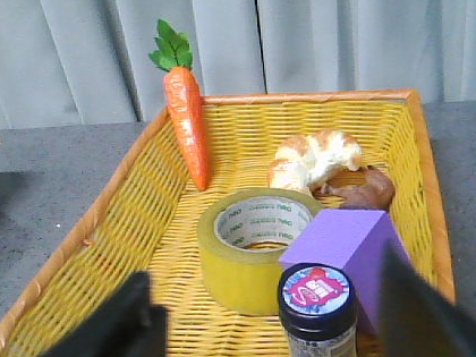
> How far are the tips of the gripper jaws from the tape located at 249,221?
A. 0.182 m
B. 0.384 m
B
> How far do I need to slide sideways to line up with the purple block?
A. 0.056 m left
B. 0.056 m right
B
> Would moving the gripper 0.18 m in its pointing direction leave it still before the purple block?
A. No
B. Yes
B
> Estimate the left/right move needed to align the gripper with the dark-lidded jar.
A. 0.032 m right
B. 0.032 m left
A
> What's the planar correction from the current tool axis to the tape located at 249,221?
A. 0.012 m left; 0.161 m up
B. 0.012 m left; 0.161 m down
B
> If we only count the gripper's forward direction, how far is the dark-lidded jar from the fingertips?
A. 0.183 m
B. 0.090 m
A
